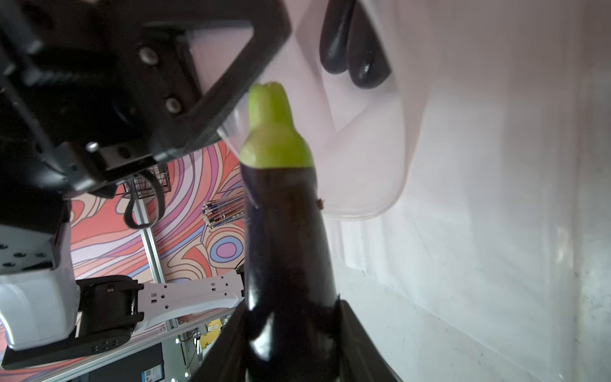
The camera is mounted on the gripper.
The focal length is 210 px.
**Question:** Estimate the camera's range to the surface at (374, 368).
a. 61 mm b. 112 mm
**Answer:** a.

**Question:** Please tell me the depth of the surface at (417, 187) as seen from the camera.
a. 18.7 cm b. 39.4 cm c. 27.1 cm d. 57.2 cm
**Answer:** a.

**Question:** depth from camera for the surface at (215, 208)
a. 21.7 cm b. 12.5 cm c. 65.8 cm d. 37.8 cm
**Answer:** c.

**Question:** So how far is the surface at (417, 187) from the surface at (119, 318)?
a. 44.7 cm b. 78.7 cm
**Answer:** a.

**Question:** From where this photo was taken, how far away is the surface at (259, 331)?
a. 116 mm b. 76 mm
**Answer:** b.

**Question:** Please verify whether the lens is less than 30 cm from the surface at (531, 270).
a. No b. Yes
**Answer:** b.

